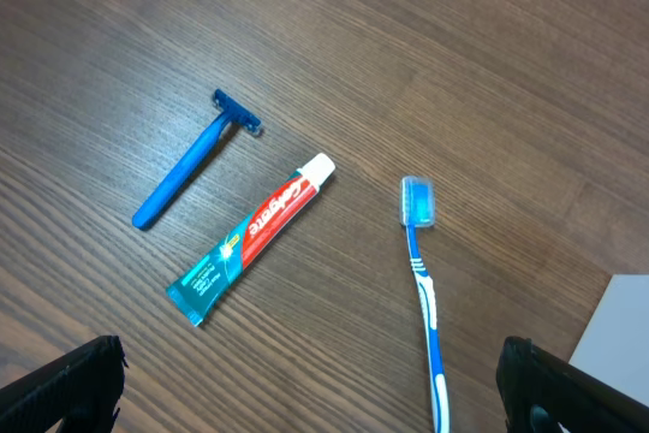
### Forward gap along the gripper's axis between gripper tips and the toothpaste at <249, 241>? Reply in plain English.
The along-axis distance from the fingertips to the toothpaste at <249, 241> works out to 15.7 cm.

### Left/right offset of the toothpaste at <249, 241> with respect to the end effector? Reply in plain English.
Measured left/right from the fingertips, the toothpaste at <249, 241> sits 4.2 cm to the left.

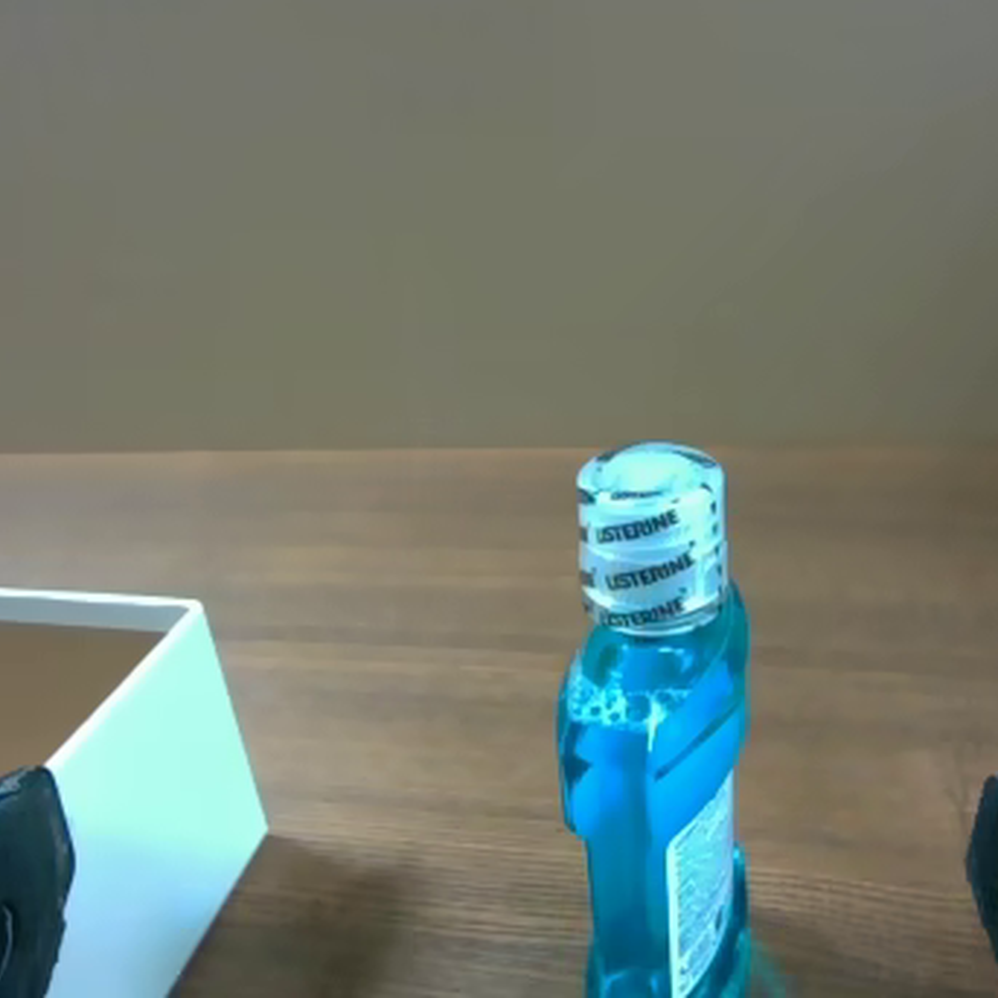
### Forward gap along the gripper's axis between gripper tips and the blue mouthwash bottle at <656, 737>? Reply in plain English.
The along-axis distance from the fingertips to the blue mouthwash bottle at <656, 737> works out to 8.2 cm.

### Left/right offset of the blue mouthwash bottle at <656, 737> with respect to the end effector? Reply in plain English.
Measured left/right from the fingertips, the blue mouthwash bottle at <656, 737> sits 2.2 cm to the right.

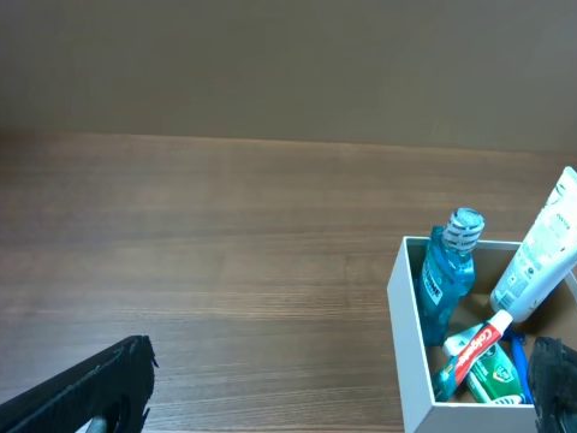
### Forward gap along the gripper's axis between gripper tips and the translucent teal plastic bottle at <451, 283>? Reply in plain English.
The along-axis distance from the fingertips to the translucent teal plastic bottle at <451, 283> works out to 24.2 cm.

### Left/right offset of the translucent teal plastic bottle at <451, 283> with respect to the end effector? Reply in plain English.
Measured left/right from the fingertips, the translucent teal plastic bottle at <451, 283> sits 10.5 cm to the right.

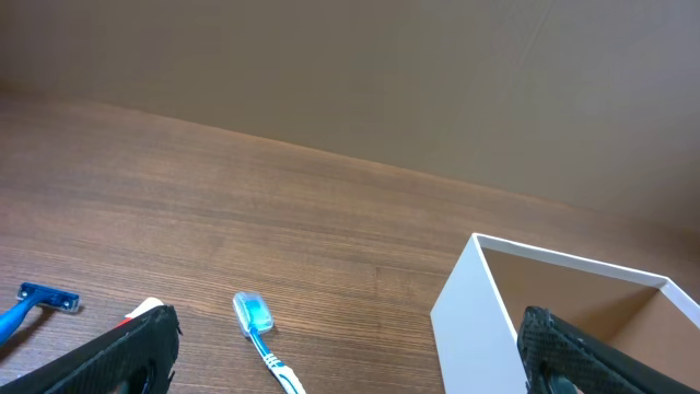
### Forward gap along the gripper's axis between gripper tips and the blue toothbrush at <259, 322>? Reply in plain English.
The along-axis distance from the fingertips to the blue toothbrush at <259, 322> works out to 13.7 cm.

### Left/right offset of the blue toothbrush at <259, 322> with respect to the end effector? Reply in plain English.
Measured left/right from the fingertips, the blue toothbrush at <259, 322> sits 7.1 cm to the left.

